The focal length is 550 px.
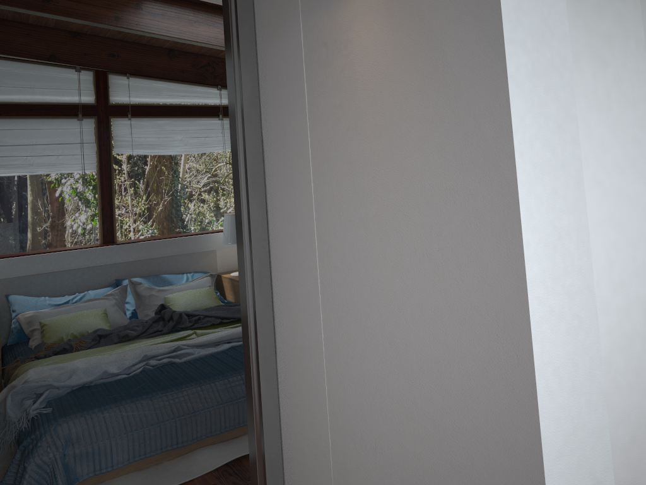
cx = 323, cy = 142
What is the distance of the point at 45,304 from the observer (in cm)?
439

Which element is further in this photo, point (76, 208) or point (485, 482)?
point (76, 208)

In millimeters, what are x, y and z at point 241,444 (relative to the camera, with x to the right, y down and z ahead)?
(-430, 1590, 2897)

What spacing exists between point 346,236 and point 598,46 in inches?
50.8

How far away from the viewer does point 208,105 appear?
226 inches

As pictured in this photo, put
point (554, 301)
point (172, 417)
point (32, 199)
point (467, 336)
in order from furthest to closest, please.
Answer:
1. point (32, 199)
2. point (172, 417)
3. point (467, 336)
4. point (554, 301)

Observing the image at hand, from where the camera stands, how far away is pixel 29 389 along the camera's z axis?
9.45 ft

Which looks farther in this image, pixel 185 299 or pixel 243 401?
pixel 185 299

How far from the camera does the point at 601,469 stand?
81 cm

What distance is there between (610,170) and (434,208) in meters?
1.24

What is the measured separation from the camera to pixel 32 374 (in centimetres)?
311

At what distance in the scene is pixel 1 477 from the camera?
106 inches

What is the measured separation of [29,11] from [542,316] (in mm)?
3901

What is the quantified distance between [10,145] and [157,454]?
3.11m

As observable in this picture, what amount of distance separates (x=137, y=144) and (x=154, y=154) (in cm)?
18

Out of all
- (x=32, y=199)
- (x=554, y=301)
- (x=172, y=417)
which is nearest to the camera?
(x=554, y=301)

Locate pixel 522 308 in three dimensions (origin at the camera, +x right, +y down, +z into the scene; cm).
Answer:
(28, 23, 76)

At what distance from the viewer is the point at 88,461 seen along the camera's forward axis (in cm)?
258

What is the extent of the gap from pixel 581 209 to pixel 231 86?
0.91 m

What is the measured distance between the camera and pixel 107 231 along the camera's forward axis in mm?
5108

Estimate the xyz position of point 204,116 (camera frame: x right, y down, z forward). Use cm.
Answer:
(-123, -27, 571)

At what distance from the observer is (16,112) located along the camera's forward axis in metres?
4.80

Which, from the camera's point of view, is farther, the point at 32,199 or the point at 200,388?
the point at 32,199
